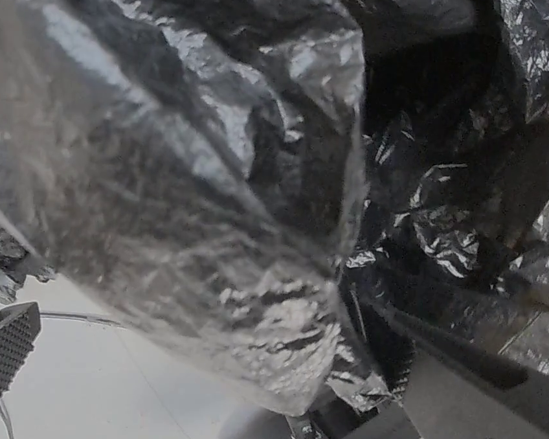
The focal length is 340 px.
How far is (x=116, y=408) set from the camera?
15.72 inches

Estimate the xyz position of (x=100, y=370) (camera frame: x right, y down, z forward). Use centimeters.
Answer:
(-19.8, 19.3, 36.2)

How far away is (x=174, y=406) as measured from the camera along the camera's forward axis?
441mm

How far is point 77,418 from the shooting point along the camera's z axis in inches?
14.93

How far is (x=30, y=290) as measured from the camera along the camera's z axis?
0.933 ft

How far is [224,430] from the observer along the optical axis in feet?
1.680

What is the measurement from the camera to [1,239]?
0.192 m

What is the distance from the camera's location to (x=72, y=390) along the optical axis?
35.7 centimetres

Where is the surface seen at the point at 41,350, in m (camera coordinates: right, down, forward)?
(-0.251, 0.164, 0.317)

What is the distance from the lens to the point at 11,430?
1.130 ft

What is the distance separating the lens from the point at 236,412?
1.654 feet
